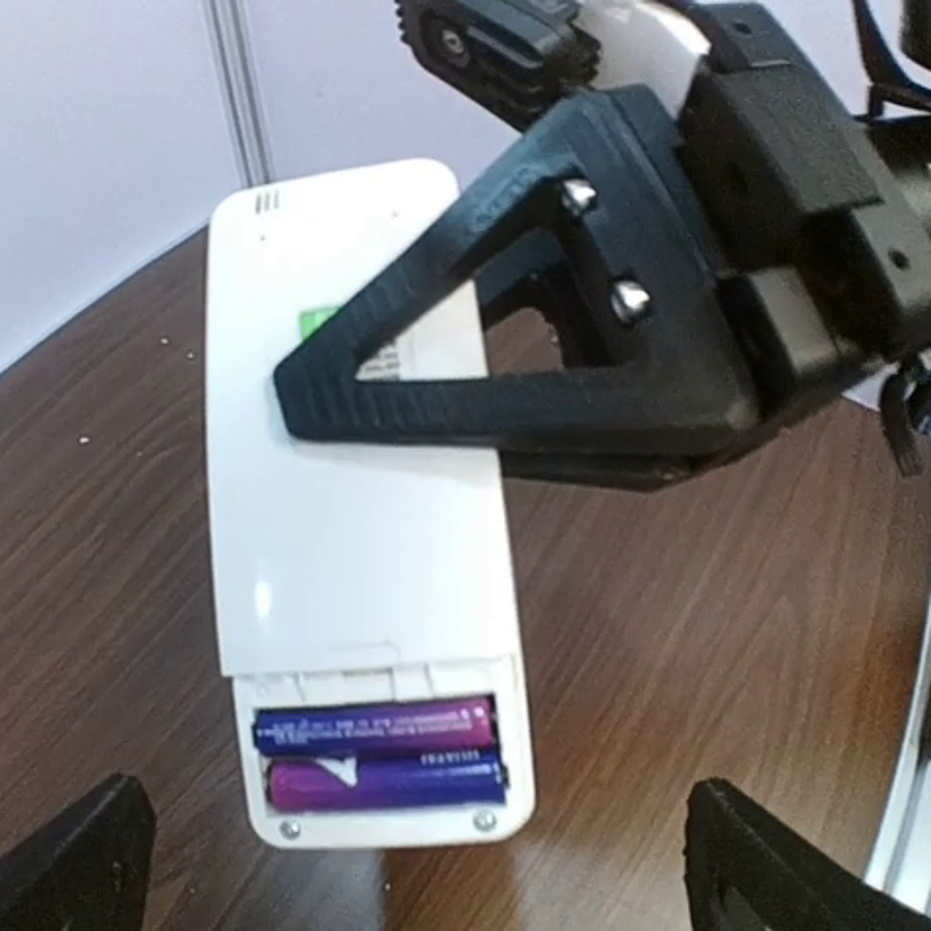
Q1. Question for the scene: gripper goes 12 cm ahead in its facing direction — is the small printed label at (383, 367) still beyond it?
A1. No.

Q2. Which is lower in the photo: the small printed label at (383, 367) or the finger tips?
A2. The finger tips.

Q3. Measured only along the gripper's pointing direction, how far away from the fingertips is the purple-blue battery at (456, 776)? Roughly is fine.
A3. 0.01 m.

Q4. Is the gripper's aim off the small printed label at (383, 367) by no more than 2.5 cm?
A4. No.

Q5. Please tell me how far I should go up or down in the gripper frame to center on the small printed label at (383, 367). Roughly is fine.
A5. Up 0.06 m.

